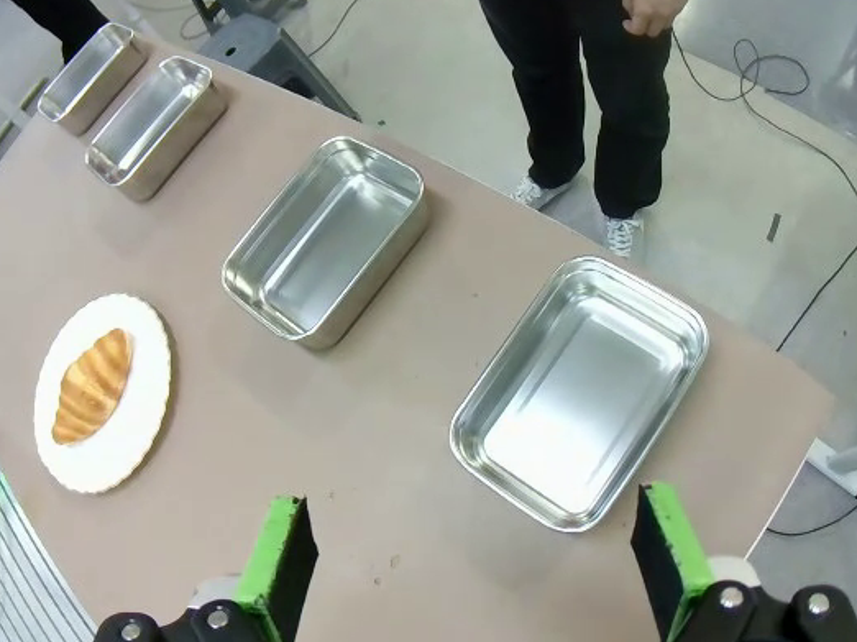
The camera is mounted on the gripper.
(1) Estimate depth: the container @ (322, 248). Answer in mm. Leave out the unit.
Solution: 565
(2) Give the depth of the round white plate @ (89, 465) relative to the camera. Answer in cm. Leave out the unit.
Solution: 54.3
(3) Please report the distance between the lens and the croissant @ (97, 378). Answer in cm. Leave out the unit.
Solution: 54.3
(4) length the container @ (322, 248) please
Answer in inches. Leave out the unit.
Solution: 7.6
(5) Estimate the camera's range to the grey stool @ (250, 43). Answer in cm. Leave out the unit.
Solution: 139.9
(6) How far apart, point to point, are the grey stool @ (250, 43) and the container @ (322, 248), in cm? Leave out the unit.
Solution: 116.9
